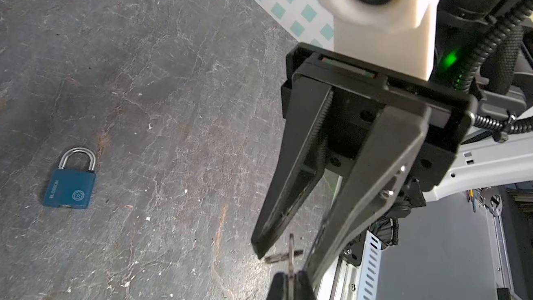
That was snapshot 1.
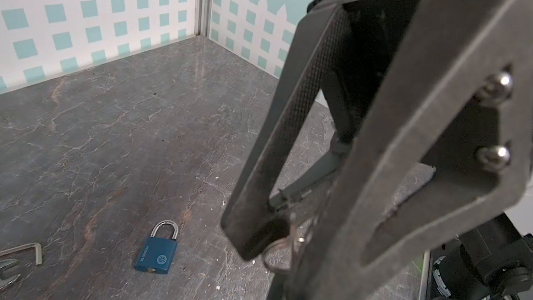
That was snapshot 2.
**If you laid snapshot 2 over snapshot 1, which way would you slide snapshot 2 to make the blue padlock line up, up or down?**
Up

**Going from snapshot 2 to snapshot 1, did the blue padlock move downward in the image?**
No

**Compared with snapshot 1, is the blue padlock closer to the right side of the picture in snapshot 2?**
Yes

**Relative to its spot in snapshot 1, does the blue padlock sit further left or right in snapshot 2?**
Right

